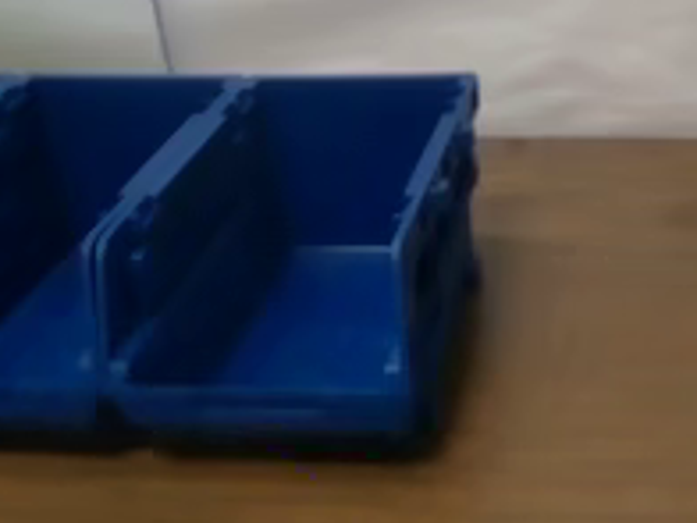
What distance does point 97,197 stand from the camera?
0.535 meters

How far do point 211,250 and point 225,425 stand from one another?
81mm

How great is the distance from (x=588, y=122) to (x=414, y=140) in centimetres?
15.0

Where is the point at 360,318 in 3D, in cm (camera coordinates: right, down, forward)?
(0.7, 2.2, 46.5)

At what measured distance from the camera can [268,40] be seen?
616 millimetres

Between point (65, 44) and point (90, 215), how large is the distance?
14.7cm

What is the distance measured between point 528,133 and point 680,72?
86 millimetres

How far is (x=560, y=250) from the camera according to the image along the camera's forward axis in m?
0.502

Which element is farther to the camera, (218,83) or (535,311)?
(218,83)

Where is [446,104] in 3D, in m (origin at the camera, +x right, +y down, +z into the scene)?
(0.040, -0.062, 0.465)

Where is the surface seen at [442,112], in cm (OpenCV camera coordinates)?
(3.9, -5.9, 46.7)

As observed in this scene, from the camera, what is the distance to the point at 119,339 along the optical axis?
15.38 inches

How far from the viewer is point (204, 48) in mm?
629

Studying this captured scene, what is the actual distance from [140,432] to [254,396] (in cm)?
4.3

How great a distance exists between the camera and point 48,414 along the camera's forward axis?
1.324 ft

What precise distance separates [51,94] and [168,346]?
155mm

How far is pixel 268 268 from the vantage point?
0.492 m

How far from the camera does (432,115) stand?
0.470m

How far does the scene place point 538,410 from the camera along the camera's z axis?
0.405 meters
